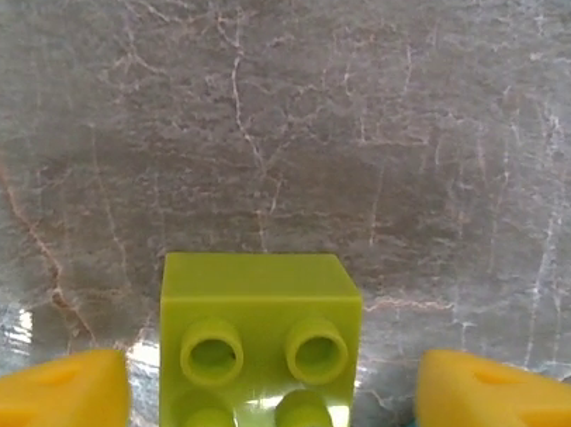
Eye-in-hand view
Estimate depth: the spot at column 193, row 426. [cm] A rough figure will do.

Its depth is about 9 centimetres.

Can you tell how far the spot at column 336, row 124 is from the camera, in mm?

It's 99 millimetres away.

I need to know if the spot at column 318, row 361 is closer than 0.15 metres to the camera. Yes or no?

yes

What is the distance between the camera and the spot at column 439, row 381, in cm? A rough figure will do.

Estimated at 8 centimetres.

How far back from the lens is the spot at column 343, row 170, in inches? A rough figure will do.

It's about 4 inches away.

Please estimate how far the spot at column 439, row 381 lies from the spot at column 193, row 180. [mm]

About 52 millimetres, straight-line.

